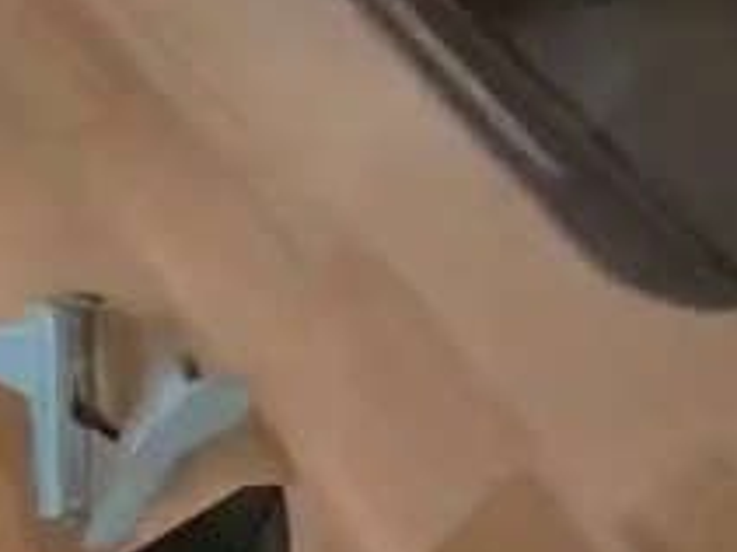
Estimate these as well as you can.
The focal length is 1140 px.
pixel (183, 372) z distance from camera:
26 cm
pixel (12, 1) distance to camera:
31 cm
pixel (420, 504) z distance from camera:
24 cm
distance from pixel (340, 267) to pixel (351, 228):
1 cm
